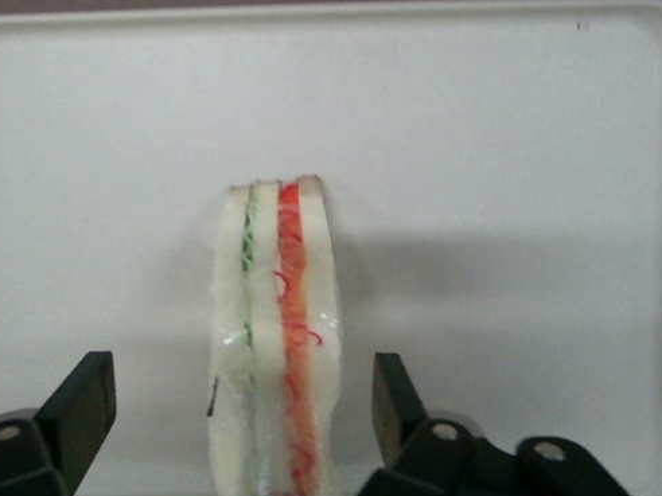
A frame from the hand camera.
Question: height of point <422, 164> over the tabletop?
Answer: approx. 0.0 centimeters

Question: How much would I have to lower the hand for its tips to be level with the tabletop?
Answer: approx. 10.3 centimeters

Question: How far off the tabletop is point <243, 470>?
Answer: approx. 6.1 centimeters

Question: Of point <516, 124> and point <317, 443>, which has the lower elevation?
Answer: point <516, 124>

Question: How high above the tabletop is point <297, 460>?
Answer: approx. 6.2 centimeters

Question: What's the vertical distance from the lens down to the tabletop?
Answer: approx. 26.2 centimeters

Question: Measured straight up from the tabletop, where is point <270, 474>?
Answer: approx. 6.2 centimeters

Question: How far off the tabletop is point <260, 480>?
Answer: approx. 6.3 centimeters

